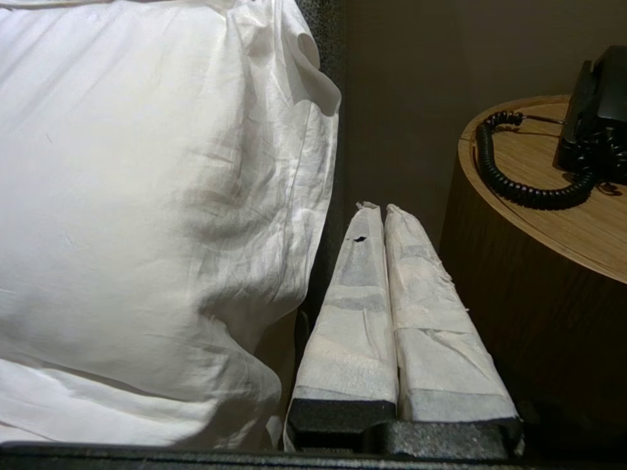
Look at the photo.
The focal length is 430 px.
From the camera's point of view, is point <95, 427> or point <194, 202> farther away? Point <194, 202>
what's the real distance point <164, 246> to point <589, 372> 35.1 cm
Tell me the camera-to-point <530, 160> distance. 42.9 cm
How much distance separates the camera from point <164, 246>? 26.5 cm
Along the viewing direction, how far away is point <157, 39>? 37.9 cm
